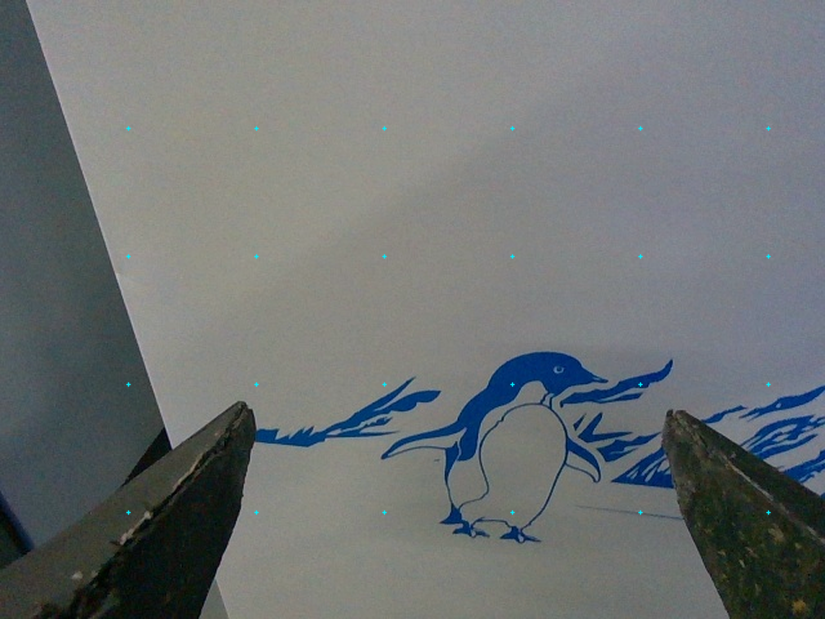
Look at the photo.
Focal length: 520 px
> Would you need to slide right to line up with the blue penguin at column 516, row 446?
Yes.
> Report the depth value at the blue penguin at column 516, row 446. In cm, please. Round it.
About 24 centimeters.
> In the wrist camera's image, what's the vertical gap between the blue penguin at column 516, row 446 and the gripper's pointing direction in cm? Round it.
11 centimeters down.
